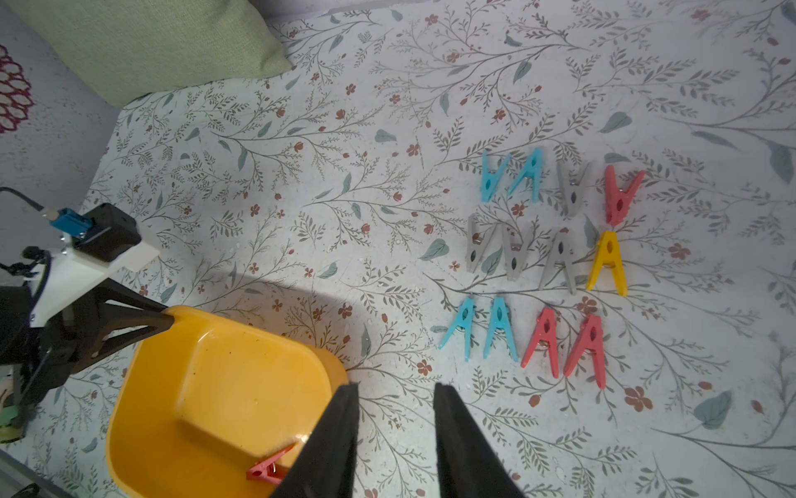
1. Q: how far are the fingertips from the yellow clothespin located at [609, 256] (inches)?
10.1
2. Q: how far are the fingertips from the red plastic A-shaped clothespin located at [617, 199] (inches)?
11.3
3. Q: how far are the fingertips from the shallow yellow plastic storage box located at [228, 391] (inches)?
13.1
